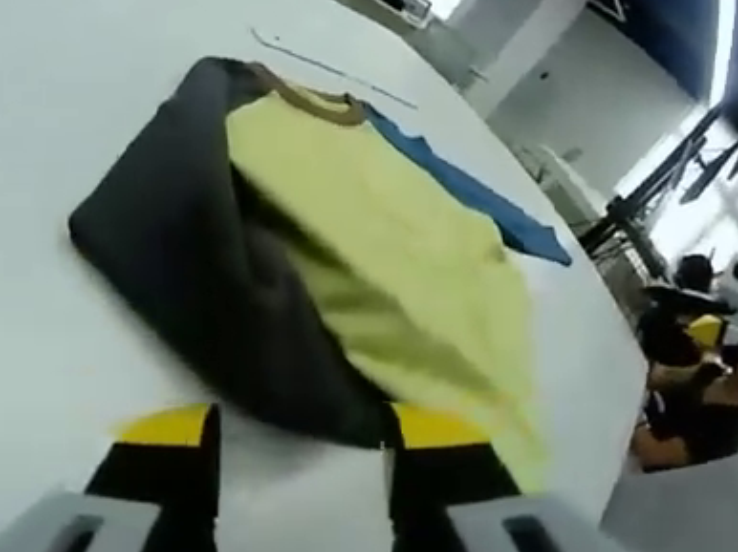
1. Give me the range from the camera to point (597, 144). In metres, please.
3.991 metres
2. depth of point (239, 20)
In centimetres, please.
40.1 centimetres
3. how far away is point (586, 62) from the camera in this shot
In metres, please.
3.892 metres
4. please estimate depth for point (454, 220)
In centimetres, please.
36.9 centimetres
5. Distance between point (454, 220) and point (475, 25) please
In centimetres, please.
438.3 centimetres
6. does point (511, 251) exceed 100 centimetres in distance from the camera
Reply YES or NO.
NO
